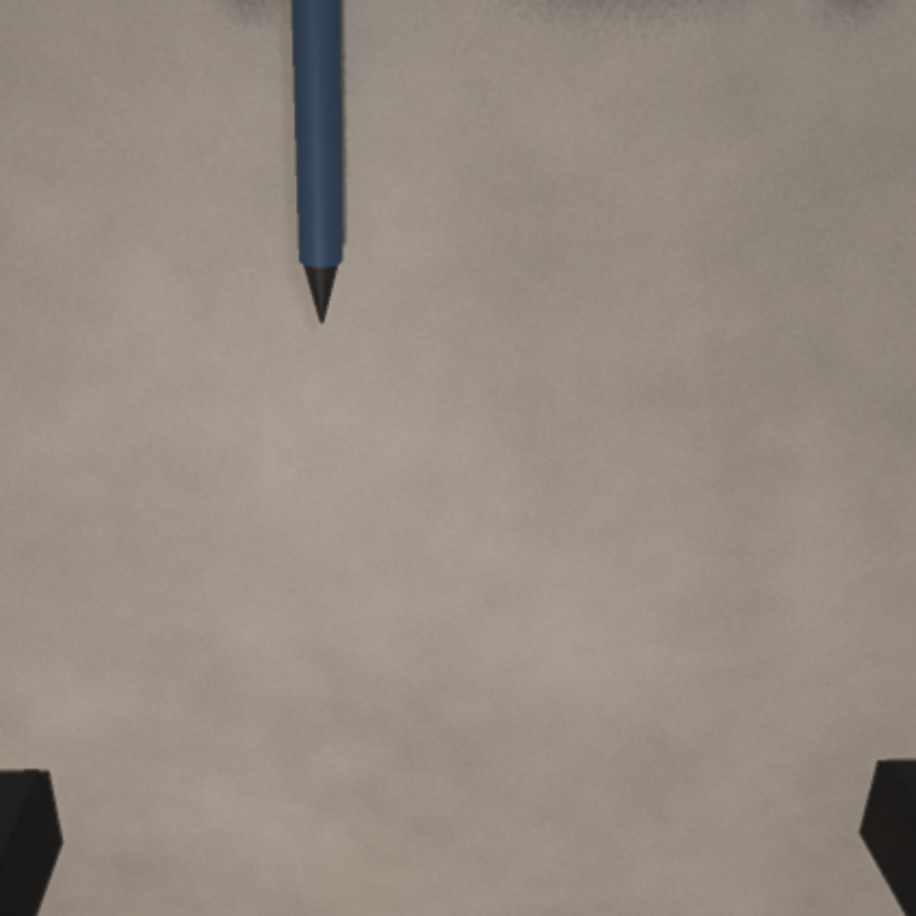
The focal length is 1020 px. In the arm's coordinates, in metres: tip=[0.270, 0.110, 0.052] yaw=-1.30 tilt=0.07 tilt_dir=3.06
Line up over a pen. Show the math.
Pen: at (317, 109)
Going straight down, the gripper lands at: (431, 344)
Error right in the image ≈ -0.022 m
Error up in the image ≈ 0.050 m
Image right, in the arm's axes = (cos(yaw), sin(yaw)) = (cos(-1.30), sin(-1.30)) = (0.267, -0.964)
Image up, in the arm's axes = (-sin(yaw), cos(yaw)) = (0.964, 0.267)
Move = error right · image right + error up · image up = -0.022 · (0.267, -0.964) + 0.050 · (0.964, 0.267) = (0.042, 0.035) m
Target = tip + move = (0.270, 0.110) + (0.042, 0.035) = (0.312, 0.145) m
Distance to move = √(0.042² + 0.035²) = 0.055 m
Already lined up (within 0.02 m)? 0.055 ≥ 0.02, so no
